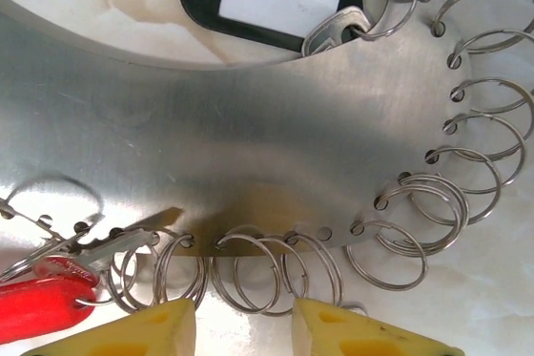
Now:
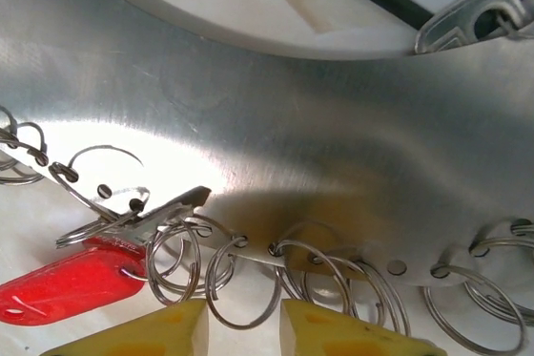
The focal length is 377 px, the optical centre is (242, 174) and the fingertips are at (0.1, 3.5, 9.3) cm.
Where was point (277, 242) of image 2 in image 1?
[220, 235]
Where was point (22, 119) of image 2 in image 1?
out of view
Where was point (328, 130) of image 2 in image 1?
[247, 128]
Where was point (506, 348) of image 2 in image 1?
[412, 280]
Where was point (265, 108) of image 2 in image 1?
[192, 116]
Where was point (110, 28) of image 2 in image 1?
[38, 63]
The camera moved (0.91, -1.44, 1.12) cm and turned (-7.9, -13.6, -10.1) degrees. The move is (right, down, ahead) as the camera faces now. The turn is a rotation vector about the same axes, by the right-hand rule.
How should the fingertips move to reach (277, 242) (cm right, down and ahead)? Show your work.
Same point in image 1: (220, 235)
Lens distortion: small
Corrected for the turn = (220, 235) rotated by (7.9, 13.6, 10.1) degrees = (304, 186)
Parallax in y = 186 - 242 = -56 px
Pixels from centre = 186 - 174 = 12 px
Depth = (focal length × move down - pixels from centre × move ahead) / parallax = (377 × (-1.44) - 12 × 1.12) / (-56) = (-542.88 - 13.44) / (-56) = -556.32 / (-56) = 9.9 cm
Right of the camera = (x - centre x) × depth / focal length = (277 - 242) × 9.9 / 377 = 0.9 cm
Down from the camera = (y - centre y) × depth / focal length = (242 - 174) × 9.9 / 377 = 1.8 cm
From the fingertips = (right, down, depth) - fingertips = (0.9, 1.8, 9.9) - (0.1, 3.5, 9.3) = (0.8, -1.7, 0.6) cm
Between the fingers? maybe
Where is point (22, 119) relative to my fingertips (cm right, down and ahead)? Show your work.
Same point in image 1: out of view, so can't triangulate
Estimated depth ≈ 10.4 cm
Right of the camera = (x - centre x) × depth / focal length = (22 - 242) × 10.4 / 377 = -6.1 cm
Down from the camera = (y - centre y) × depth / focal length = (119 - 174) × 10.4 / 377 = -1.5 cm
From the fingertips = (right, down, depth) - fingertips = (-6.1, -1.5, 10.4) - (0.1, 3.5, 9.3) = (-6.2, -5.0, 1.1) cm
Between the fingers? no
